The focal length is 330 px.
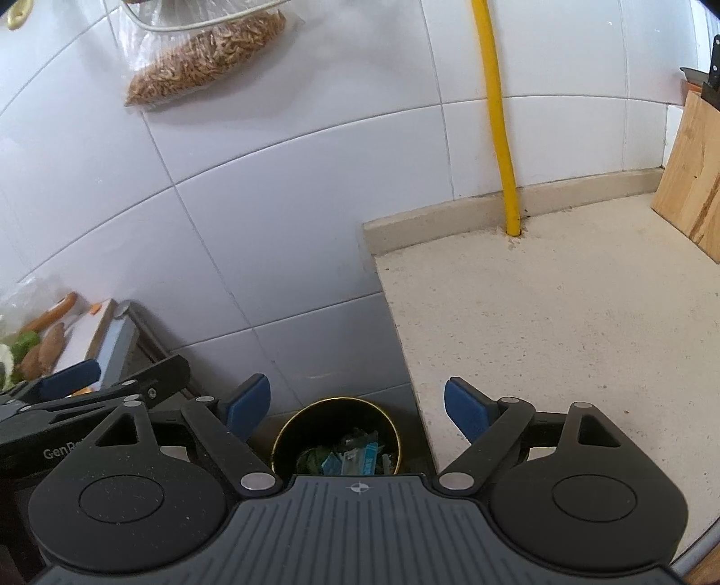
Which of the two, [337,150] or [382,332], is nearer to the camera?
[337,150]

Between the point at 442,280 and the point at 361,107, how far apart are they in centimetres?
20.0

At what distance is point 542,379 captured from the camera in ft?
0.77

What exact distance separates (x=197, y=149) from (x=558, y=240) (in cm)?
42.2

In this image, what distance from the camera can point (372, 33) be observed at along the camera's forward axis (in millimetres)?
246

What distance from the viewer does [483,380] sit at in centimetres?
24.9

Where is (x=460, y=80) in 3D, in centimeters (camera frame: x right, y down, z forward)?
(10.8, -24.9, 29.6)

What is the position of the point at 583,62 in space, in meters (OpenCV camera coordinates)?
(0.298, -0.330, 0.283)

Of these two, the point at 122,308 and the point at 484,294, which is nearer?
the point at 484,294

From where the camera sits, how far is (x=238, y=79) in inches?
10.01

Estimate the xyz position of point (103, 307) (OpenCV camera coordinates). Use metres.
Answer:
(-0.364, 0.000, 0.369)

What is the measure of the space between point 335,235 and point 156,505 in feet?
1.19

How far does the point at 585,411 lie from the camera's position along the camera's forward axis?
0.247ft

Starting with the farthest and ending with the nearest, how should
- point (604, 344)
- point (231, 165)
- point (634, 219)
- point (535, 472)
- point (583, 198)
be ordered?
point (583, 198) → point (634, 219) → point (231, 165) → point (604, 344) → point (535, 472)

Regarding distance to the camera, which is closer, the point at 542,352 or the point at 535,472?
the point at 535,472

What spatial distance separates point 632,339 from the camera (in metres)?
0.23

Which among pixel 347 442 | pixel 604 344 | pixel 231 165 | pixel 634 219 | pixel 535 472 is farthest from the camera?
pixel 347 442

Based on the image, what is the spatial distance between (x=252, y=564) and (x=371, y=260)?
1.288 feet

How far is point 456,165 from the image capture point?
36.0 centimetres

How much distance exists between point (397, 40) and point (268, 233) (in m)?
0.26

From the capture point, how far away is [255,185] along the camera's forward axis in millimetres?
330

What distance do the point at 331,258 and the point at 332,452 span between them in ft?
1.11

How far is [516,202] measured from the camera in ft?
1.15
